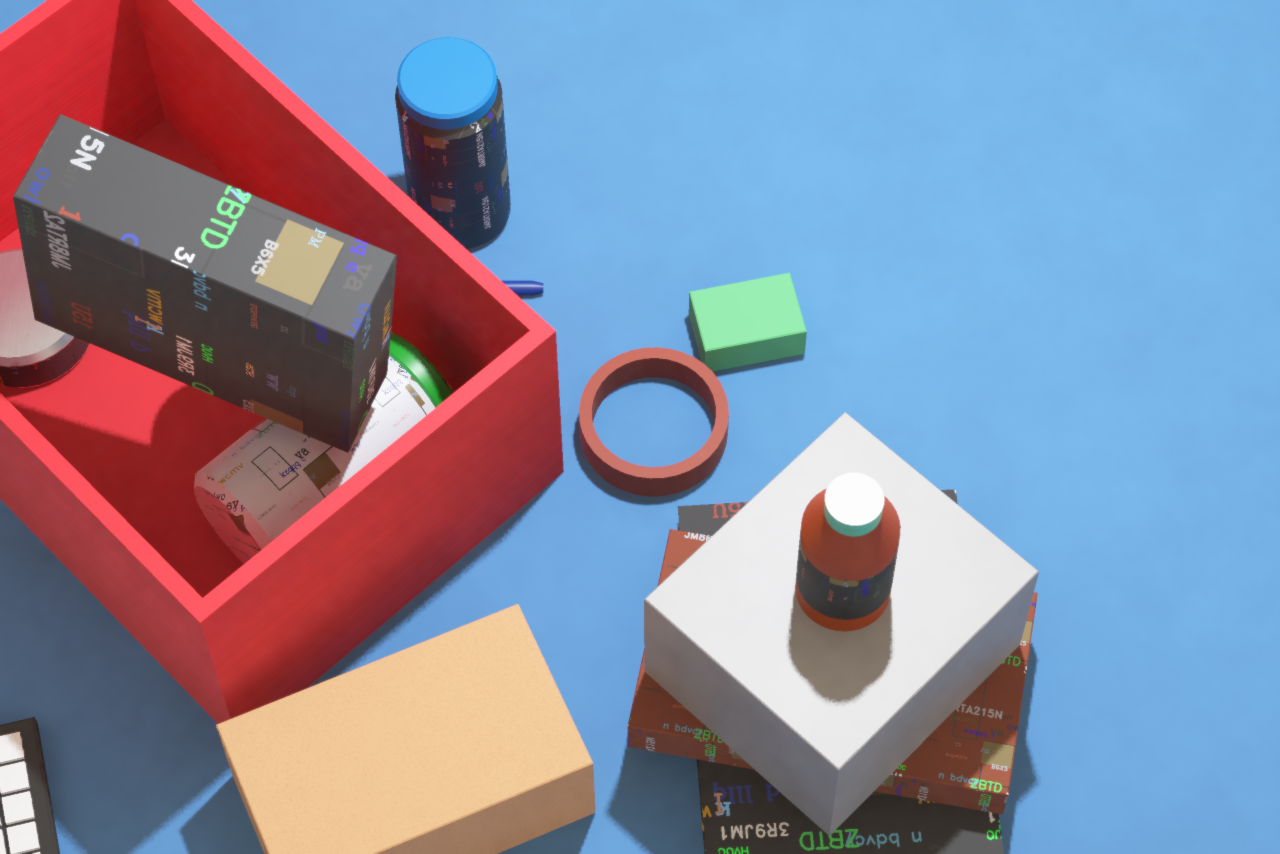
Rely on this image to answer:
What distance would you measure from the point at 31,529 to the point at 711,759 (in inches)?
17.31

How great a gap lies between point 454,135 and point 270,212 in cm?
22.5

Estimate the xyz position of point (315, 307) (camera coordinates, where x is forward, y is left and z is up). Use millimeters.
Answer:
(1570, 171, 63)

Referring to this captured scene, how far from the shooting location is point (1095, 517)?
5.941 feet

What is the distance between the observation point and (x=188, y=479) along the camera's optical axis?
1822 millimetres

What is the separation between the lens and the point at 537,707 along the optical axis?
167.0 centimetres

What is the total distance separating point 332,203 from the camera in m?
1.800

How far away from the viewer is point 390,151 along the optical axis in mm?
1940

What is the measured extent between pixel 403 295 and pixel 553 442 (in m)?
0.130

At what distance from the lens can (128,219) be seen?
157.8 cm

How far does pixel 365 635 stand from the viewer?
1770mm

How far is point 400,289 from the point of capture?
1807 millimetres

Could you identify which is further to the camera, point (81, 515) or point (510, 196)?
point (510, 196)

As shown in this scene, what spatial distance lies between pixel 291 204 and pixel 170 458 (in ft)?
0.578

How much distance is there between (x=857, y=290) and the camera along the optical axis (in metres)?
1.888

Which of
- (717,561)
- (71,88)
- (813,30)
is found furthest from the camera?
(813,30)

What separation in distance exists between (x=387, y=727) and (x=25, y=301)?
0.385 metres

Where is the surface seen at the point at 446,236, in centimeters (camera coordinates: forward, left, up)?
(170.8, 11.1, 10.9)

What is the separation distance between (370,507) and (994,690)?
0.369 metres

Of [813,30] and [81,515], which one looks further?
[813,30]

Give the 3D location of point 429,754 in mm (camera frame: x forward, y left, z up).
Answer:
(1657, 117, -182)

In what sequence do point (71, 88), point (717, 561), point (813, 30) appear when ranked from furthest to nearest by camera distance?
point (813, 30) > point (71, 88) > point (717, 561)
